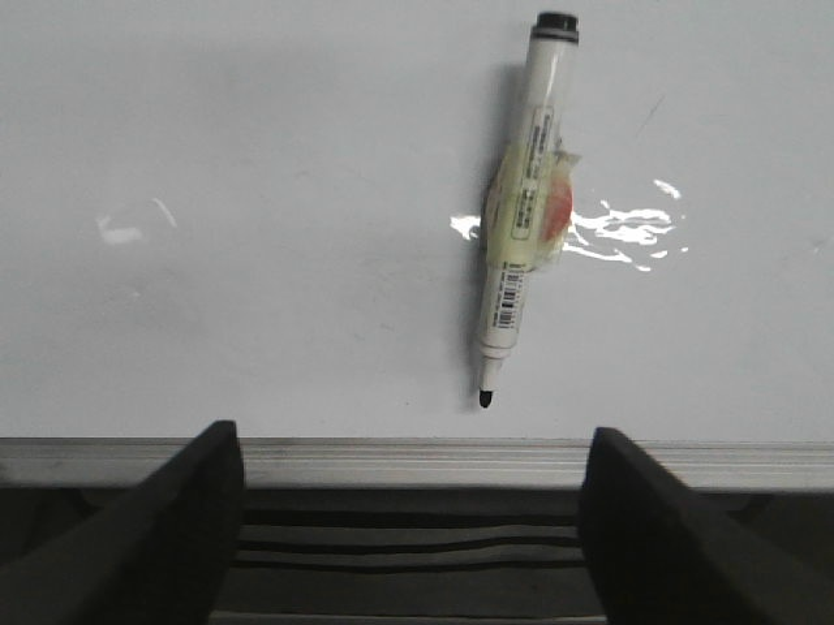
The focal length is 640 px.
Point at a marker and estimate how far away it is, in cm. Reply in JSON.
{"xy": [531, 201], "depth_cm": 21.4}
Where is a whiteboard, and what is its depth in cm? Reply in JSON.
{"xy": [244, 182], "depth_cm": 23.3}
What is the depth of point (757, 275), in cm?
24.3
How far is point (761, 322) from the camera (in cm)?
24.7
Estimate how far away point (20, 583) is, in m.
0.065
